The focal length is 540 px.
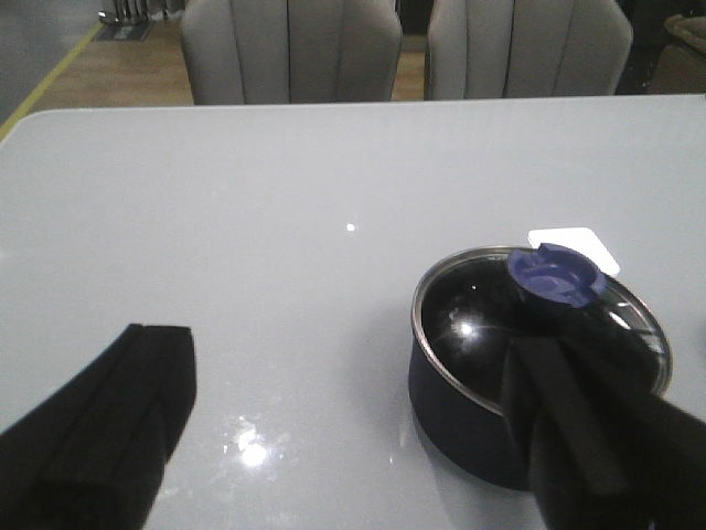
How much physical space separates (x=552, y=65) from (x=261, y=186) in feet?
3.14

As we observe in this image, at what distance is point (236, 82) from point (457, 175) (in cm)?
74.8

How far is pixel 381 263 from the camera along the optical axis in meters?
0.56

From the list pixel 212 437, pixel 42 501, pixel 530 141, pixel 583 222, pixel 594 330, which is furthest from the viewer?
pixel 530 141

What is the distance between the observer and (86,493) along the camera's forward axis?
0.07m

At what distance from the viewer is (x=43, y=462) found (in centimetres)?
7.0

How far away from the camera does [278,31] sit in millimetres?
1279

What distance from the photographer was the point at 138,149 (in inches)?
28.81

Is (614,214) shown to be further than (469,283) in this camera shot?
Yes

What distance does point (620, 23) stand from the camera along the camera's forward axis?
1229 millimetres

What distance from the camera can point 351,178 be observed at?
69.7 cm

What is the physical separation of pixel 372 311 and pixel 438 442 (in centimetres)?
14.6

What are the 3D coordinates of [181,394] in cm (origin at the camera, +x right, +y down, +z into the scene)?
(-3.1, 2.8, 9.9)

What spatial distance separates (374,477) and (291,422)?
74 millimetres

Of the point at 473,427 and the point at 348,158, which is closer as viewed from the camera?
the point at 473,427

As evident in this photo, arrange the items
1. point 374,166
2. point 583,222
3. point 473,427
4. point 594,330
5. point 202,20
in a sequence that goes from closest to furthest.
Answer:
point 473,427
point 594,330
point 583,222
point 374,166
point 202,20

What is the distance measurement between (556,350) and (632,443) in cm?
2.4

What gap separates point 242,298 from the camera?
51.6cm

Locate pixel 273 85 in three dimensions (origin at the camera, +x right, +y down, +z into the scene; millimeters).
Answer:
(-197, -377, 1320)

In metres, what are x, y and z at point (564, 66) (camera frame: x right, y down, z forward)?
(0.510, -0.421, 1.322)

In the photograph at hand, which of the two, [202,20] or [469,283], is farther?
[202,20]

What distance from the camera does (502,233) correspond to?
2.012 feet

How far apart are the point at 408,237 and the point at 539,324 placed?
257mm
